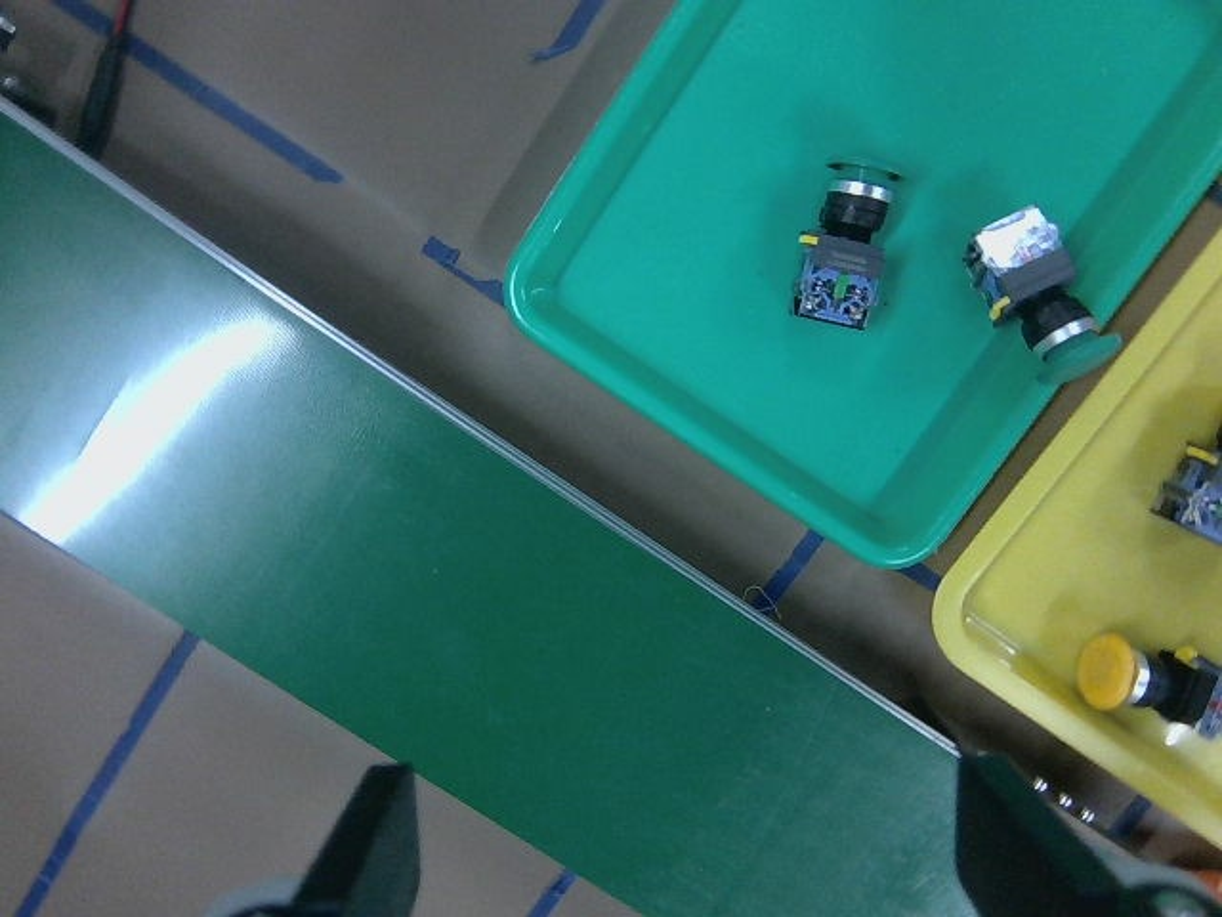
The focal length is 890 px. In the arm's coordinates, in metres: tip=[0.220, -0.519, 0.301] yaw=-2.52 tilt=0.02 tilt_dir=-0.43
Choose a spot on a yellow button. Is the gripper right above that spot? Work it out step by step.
Yellow button: pixel (1110, 663)
Going straight down, the gripper lands at: (648, 535)
Offset right in the image ~ 0.233 m
Offset up in the image ~ -0.080 m
Image right, in the arm's axes = (cos(yaw), sin(yaw)) = (cos(-2.52), sin(-2.52)) = (-0.813, -0.582)
Image up, in the arm's axes = (-sin(yaw), cos(yaw)) = (0.582, -0.813)
Move = offset right * image right + offset up * image up = 0.233 * (-0.813, -0.582) + (-0.080) * (0.582, -0.813) = (-0.236, -0.071) m
Goal = tip + move = (0.220, -0.519) + (-0.236, -0.071) = (-0.016, -0.590) m
Length of the move = sqrt((-0.236)**2 + (-0.071)**2) = 0.246 m
Lined up (within 0.02 m)? 0.246 >= 0.02, so no
